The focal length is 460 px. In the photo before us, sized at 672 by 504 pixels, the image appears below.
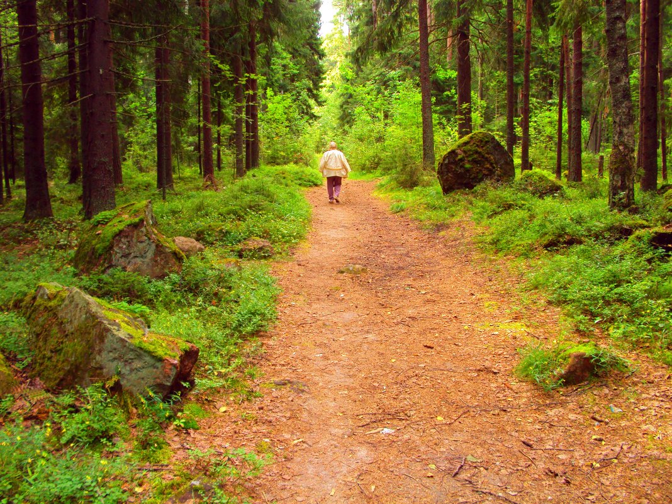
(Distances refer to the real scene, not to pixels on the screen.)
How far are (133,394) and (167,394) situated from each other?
294mm

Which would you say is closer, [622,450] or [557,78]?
[622,450]

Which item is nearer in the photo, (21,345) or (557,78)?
(21,345)

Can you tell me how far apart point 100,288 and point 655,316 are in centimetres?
702

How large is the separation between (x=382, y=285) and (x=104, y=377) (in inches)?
206

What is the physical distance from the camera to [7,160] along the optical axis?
2138 centimetres

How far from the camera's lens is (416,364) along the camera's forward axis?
5.50 m

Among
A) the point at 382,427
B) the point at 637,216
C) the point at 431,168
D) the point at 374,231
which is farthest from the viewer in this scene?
the point at 431,168

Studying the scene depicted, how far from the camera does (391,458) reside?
3861 millimetres

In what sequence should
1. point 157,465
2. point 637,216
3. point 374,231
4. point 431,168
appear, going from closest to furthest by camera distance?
1. point 157,465
2. point 637,216
3. point 374,231
4. point 431,168

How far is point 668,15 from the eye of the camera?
18172mm

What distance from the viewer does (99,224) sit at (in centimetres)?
789

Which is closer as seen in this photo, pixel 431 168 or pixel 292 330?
pixel 292 330

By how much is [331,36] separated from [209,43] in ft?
163

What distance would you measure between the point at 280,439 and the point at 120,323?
6.16 ft

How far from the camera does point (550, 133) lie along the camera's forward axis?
25.9 meters

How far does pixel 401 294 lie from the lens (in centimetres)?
791

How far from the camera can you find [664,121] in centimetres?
1888

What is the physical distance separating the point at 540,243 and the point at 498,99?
25395 mm

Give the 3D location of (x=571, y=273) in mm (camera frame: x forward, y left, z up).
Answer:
(6691, -3419, -310)

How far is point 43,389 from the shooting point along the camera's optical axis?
4016 mm

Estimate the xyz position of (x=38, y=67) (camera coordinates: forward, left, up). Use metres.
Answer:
(12.94, 8.34, 5.17)

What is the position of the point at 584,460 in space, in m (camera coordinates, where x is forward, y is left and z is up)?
(3.62, -1.95, -1.64)
